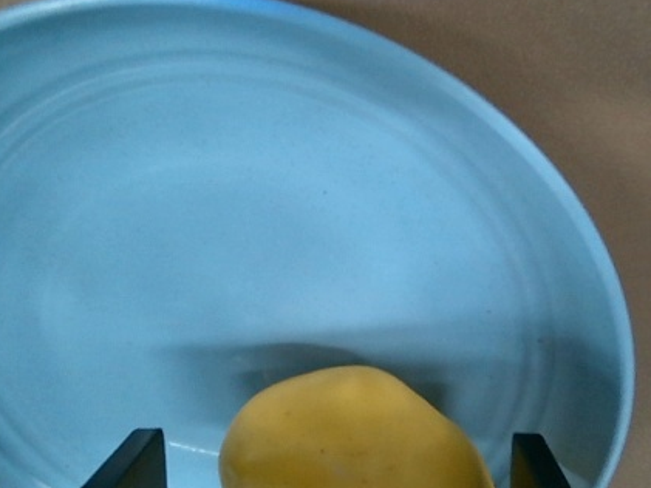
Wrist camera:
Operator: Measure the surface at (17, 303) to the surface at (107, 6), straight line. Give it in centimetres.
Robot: 9.4 cm
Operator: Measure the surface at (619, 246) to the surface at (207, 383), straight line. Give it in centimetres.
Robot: 12.1 cm
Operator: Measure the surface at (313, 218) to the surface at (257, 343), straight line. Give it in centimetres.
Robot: 4.3 cm
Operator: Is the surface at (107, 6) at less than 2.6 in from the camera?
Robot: no
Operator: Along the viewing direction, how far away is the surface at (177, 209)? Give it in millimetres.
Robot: 156 mm
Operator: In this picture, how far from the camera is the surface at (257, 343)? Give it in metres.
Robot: 0.171 m
